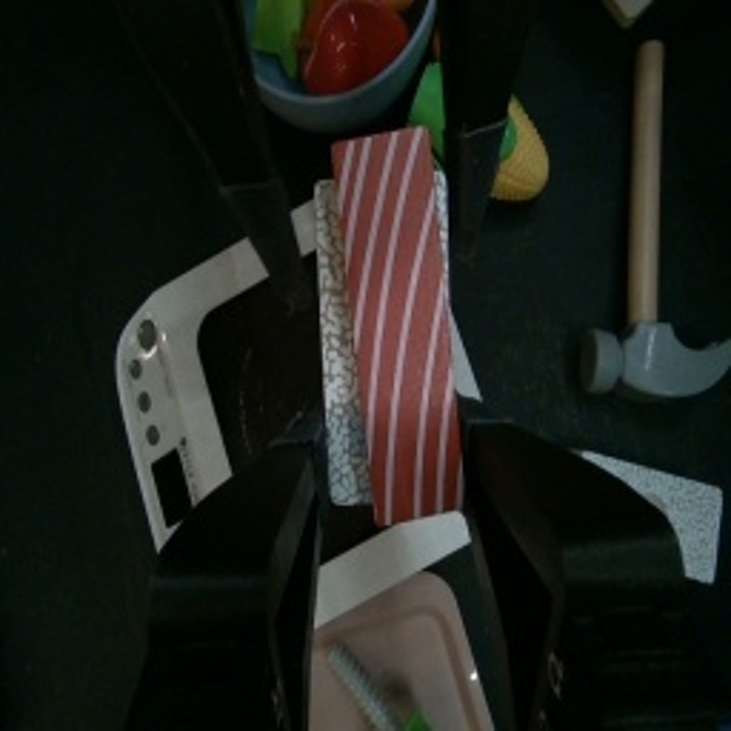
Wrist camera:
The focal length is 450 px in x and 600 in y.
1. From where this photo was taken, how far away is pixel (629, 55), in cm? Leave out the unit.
26.2
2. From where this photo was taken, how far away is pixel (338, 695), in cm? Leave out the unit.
23.4
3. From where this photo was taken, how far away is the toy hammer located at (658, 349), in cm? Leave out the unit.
22.4
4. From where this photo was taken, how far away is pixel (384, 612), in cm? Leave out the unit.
23.5
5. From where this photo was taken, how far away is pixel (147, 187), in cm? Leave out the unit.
26.6
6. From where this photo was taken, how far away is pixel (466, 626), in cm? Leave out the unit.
23.4
